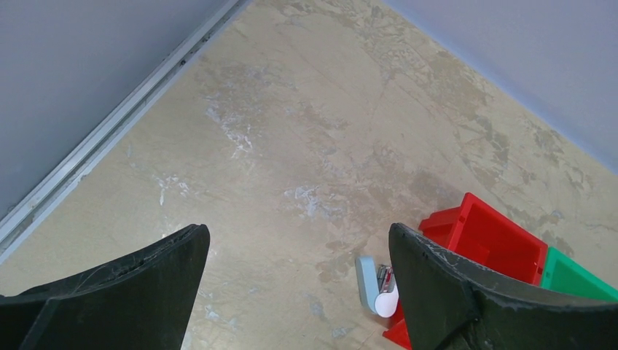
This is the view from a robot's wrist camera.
Query: Which way should the camera pan to push the green bin at (567, 278) out of the frame as quickly as possible: left or right?
Result: left
Query: Which of the image's two halves, left or right, should you print if you want the red box at (479, 235) out of the print?
Result: left
